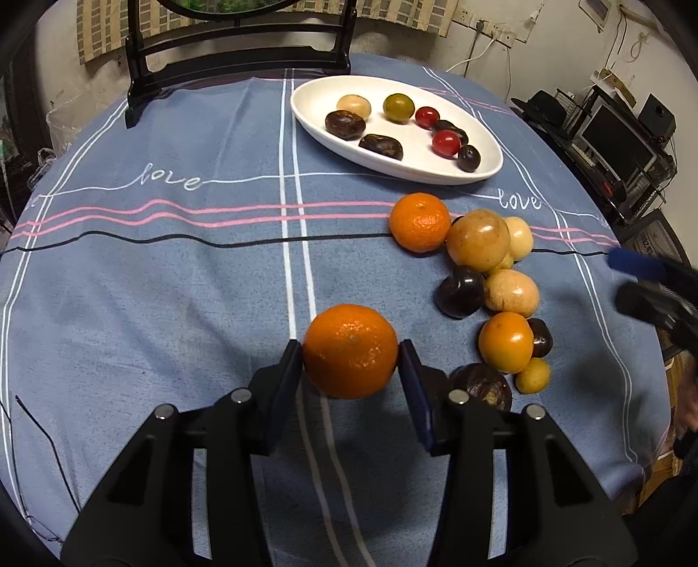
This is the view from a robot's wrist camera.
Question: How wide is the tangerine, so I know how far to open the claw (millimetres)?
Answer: about 41 millimeters

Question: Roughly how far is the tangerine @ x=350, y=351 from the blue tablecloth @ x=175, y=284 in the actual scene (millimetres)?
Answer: about 124 millimeters

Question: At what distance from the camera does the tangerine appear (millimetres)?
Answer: about 102 millimeters

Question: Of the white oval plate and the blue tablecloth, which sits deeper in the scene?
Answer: the white oval plate

